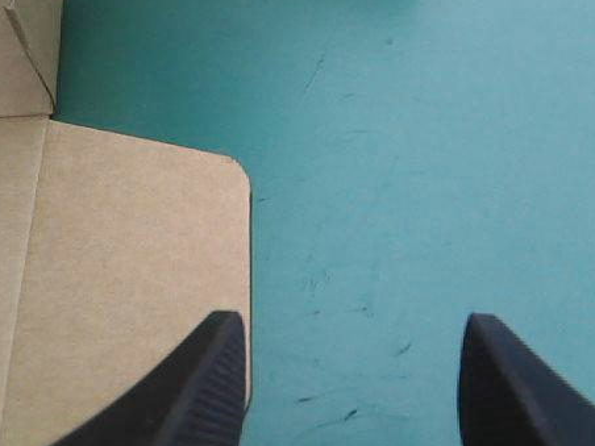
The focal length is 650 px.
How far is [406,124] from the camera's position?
0.309 metres

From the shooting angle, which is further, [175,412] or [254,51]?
[254,51]

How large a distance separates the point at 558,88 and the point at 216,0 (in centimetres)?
18.2

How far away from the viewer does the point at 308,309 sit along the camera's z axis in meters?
0.275

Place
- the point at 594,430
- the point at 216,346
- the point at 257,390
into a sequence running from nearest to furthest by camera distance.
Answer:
1. the point at 594,430
2. the point at 216,346
3. the point at 257,390

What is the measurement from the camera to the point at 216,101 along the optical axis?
0.317 meters

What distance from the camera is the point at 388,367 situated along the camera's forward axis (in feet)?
0.862

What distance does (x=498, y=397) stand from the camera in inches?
3.79

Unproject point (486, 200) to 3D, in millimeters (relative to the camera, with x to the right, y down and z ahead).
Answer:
(85, -10, 289)

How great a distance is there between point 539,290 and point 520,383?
0.192 meters

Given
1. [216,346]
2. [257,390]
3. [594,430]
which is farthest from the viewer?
[257,390]

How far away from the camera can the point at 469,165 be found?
29.7cm

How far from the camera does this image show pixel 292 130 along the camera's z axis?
1.015 feet

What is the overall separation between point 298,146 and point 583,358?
0.504 ft

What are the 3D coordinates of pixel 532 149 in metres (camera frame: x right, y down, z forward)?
(0.110, -0.035, 0.298)

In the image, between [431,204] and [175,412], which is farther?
[431,204]

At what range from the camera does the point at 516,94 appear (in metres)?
0.311

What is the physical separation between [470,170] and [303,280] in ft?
0.306

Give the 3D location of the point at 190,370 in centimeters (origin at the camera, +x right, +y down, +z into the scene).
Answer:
(-1.5, 2.1, 9.7)

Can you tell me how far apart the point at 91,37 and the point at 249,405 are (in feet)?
0.662

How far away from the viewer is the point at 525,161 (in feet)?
0.970

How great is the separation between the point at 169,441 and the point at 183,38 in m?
0.283

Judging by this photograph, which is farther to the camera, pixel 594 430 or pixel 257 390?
pixel 257 390
